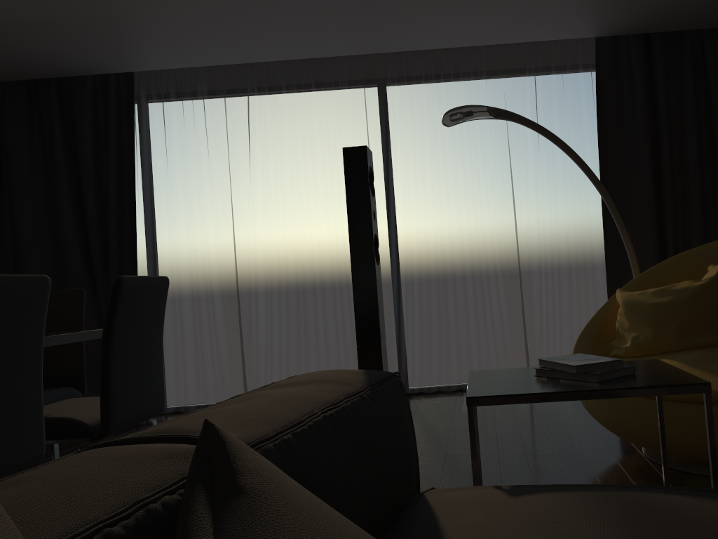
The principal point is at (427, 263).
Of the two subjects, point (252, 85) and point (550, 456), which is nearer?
point (550, 456)

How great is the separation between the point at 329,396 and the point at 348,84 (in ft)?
13.4

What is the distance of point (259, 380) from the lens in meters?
4.74

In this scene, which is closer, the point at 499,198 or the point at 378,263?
the point at 378,263

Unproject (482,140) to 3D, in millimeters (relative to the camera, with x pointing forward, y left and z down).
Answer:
(4785, -429, -956)

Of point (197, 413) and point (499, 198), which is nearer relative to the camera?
point (197, 413)

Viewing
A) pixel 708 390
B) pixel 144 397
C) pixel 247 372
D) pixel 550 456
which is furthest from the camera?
pixel 247 372

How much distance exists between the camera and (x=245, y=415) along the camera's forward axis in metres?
0.96

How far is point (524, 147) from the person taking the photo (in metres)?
4.88

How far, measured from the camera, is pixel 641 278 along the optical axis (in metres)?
3.46

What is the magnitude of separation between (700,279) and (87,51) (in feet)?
12.9

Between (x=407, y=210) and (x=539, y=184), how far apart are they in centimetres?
105

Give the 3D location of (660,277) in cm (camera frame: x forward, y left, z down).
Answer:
(341, -129, 8)

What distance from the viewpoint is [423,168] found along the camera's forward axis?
188 inches

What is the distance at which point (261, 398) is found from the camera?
1088 mm

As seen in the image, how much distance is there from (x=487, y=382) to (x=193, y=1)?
283 cm

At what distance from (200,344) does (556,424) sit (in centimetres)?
278

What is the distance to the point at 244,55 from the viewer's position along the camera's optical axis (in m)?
4.23

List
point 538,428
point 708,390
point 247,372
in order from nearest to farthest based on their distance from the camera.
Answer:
point 708,390 < point 538,428 < point 247,372

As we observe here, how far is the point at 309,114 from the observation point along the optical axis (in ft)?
15.7

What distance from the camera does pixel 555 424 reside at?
3516 mm

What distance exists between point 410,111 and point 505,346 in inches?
78.1

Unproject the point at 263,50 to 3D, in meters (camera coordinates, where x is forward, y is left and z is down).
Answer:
(4.15, 1.10, -1.43)
